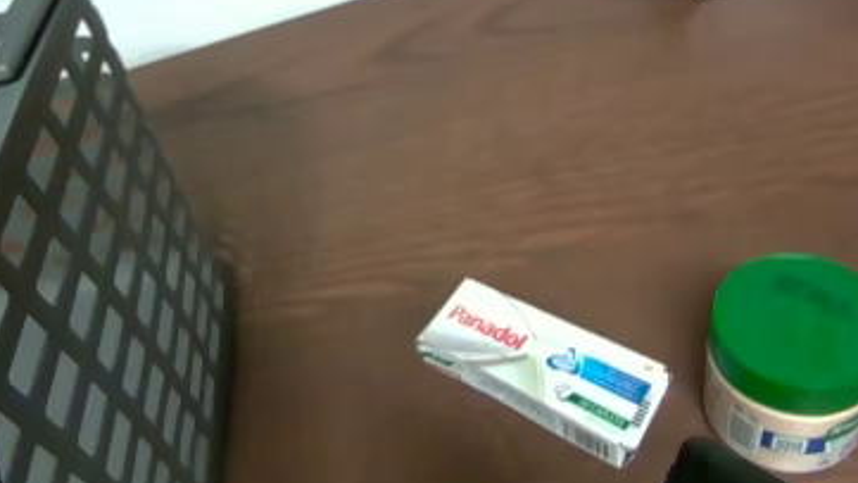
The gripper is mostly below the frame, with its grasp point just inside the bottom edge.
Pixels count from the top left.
| range to the green-lidded jar from gripper tips | 284 mm |
| the white Panadol box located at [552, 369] left or right of hand | right |
| the white Panadol box ahead of fingertips along the gripper's pointing direction | 241 mm |
